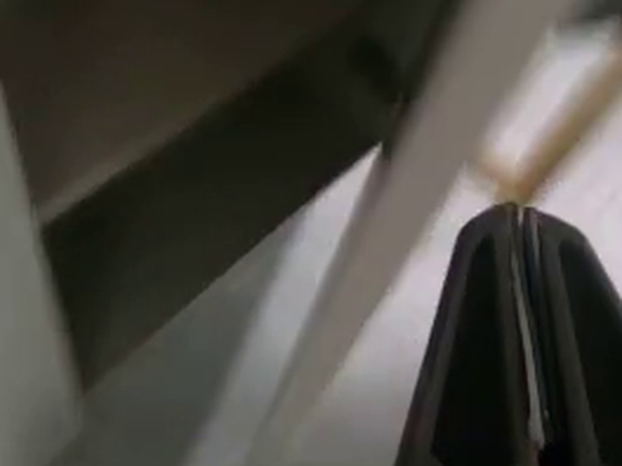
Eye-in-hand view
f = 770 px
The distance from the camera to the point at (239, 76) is 46 cm.
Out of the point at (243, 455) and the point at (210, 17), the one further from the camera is the point at (243, 455).
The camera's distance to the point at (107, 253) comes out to 68 cm.
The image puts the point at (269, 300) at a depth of 81 cm.
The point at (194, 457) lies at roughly 74 cm from the camera.
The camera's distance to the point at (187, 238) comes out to 71 cm.
